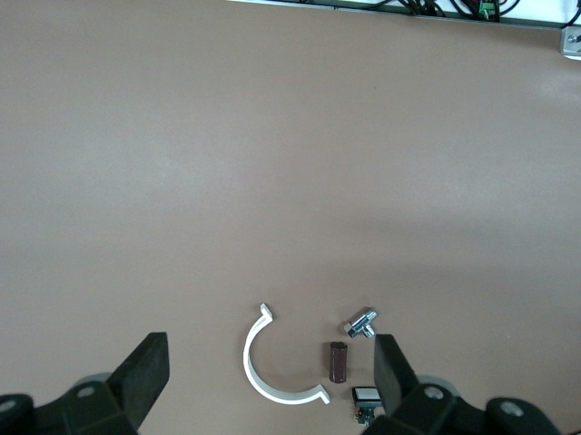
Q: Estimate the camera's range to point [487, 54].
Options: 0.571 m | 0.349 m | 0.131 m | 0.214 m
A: 0.571 m
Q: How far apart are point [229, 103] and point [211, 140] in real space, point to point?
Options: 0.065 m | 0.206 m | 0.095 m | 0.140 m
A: 0.065 m
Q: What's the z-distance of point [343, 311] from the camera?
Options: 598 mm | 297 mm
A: 598 mm
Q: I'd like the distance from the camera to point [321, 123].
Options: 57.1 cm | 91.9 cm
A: 57.1 cm
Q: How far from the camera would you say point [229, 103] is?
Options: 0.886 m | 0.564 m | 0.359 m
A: 0.564 m
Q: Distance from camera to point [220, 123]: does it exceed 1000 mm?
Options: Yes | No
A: No
